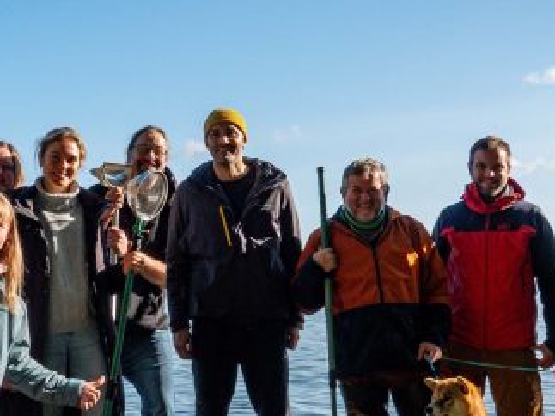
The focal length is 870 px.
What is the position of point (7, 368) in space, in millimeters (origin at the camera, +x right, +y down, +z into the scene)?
(-1746, 1043, 5439)

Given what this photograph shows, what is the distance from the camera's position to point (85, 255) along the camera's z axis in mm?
6854

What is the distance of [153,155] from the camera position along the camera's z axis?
24.9 feet

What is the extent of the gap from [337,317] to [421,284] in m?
0.71

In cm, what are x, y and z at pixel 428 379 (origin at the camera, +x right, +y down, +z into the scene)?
(113, 130, 677)

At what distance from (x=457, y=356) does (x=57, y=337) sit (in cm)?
327

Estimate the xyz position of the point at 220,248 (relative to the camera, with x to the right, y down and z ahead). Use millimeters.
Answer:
(-464, 329, 7035)

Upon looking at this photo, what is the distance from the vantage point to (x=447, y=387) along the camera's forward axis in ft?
21.5

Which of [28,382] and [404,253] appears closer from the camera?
[28,382]

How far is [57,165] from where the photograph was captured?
680cm

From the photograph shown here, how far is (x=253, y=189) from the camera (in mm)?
7217

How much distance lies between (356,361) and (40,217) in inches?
108

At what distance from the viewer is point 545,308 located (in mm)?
7405

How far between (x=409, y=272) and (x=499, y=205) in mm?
943

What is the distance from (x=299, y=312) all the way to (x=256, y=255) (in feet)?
2.19

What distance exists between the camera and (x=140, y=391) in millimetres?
7531

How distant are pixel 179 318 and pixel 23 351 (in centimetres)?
196

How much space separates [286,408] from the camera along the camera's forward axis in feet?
23.7

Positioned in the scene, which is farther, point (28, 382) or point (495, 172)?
point (495, 172)

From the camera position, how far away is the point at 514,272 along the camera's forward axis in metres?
7.24
